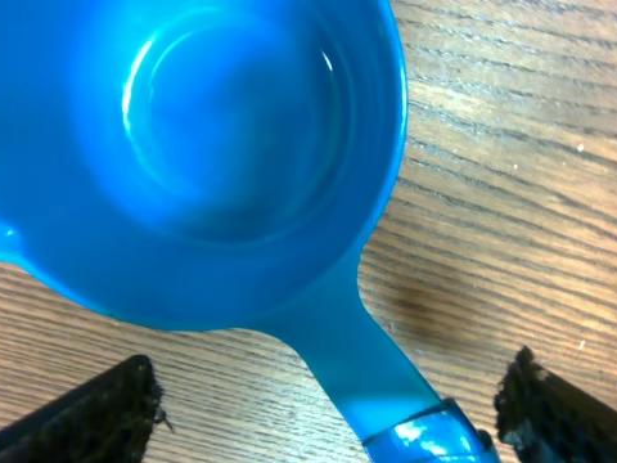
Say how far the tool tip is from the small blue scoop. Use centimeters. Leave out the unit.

8.1

